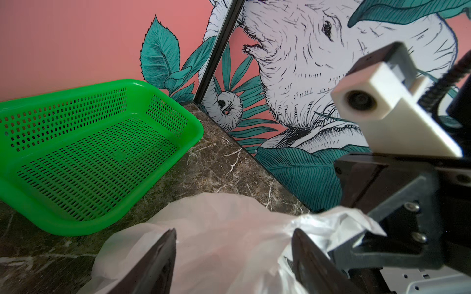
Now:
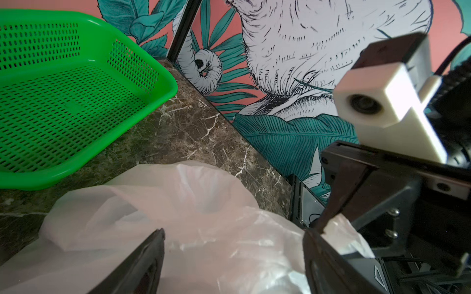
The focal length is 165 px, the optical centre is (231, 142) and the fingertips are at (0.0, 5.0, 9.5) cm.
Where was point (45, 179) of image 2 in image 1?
[99, 224]
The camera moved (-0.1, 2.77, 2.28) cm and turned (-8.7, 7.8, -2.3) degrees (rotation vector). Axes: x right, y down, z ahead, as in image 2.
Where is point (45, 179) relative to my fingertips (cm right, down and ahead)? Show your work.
Same point in image 1: (99, 224)
Lens distortion: small, but non-square pixels can throw off triangulation
Estimated depth: about 19.1 cm
Right of the camera: about -21.6 cm
Down from the camera: about 4.1 cm
Offset = (right, down, depth) - fingertips = (-21.6, 4.1, 19.1) - (0.0, 5.0, 9.5) = (-21.6, -0.9, 9.6) cm
Would the fingertips close on that exact spot? no
